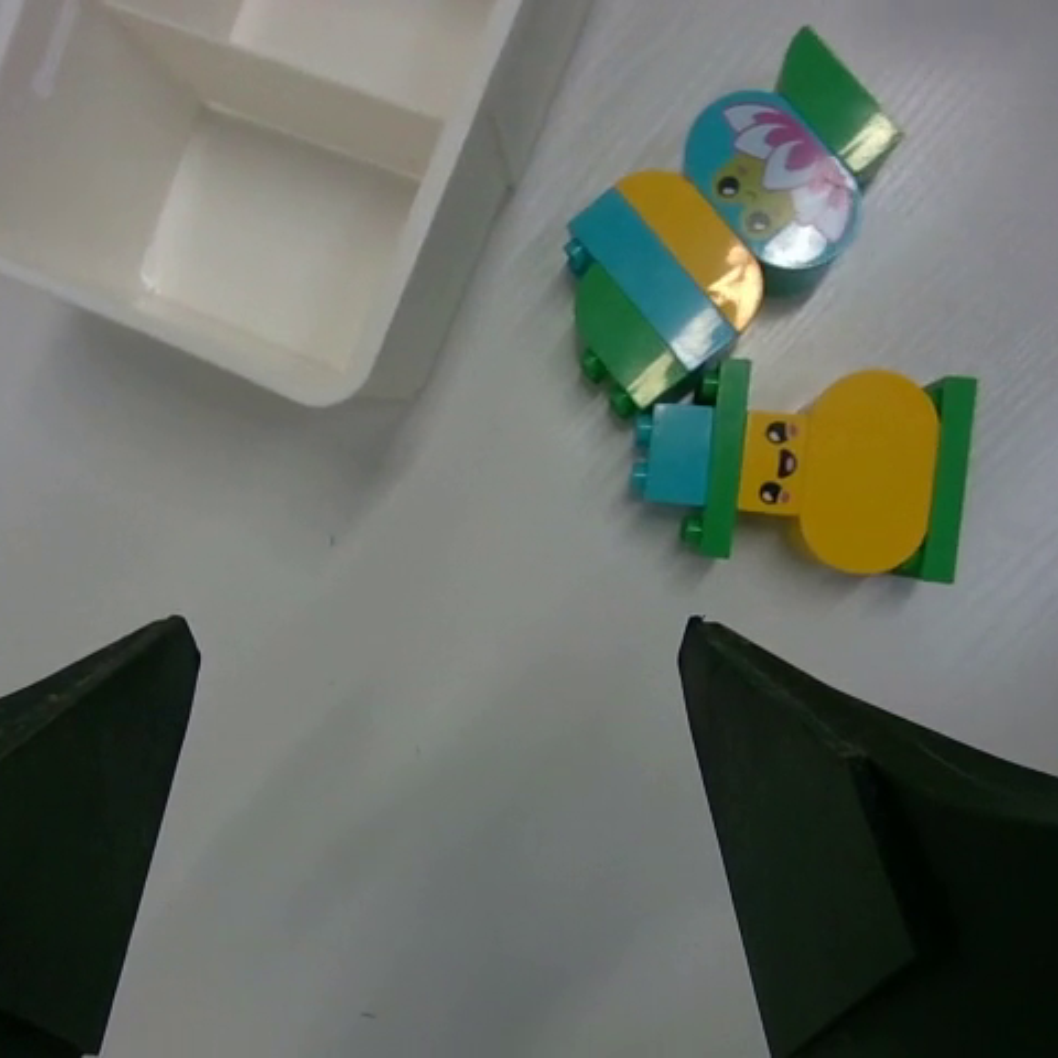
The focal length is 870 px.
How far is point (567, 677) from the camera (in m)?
0.310
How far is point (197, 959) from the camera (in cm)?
33.4
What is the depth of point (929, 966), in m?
0.070
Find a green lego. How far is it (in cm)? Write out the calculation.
Position in the image: (821, 87)
Opposite edges: (787, 51), (884, 159)
Size in pixels = √((884 - 787)² + (159 - 51)²) = 145 px
Actual size ≈ 4.6 cm
Distance from the camera = focal length · actual size / size in pixels = 870 · 4.6 / 145 = 27.6 cm
